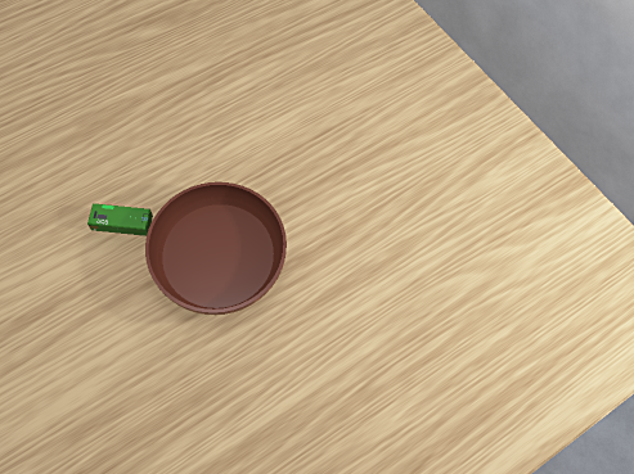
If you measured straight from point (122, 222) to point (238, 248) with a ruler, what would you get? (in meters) 0.101
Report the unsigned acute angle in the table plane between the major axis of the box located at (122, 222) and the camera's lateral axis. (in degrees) 5
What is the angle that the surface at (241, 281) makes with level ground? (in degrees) 0
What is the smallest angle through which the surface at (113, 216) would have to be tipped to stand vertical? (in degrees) 90
